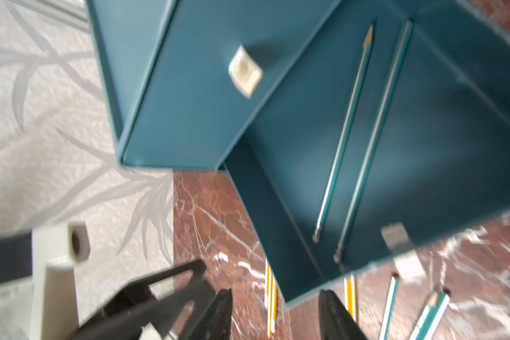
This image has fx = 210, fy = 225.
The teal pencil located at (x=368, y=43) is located 19 centimetres from the end effector's fingertips.
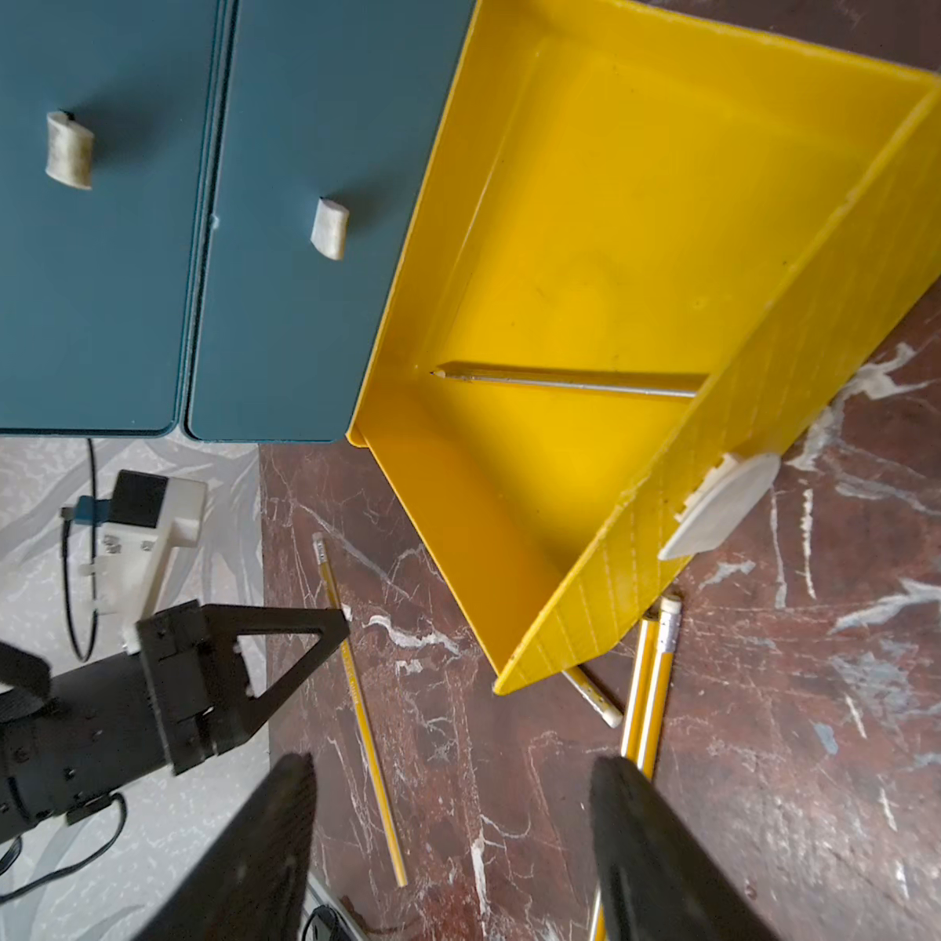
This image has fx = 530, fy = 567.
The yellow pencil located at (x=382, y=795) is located 35 centimetres from the end effector's fingertips.
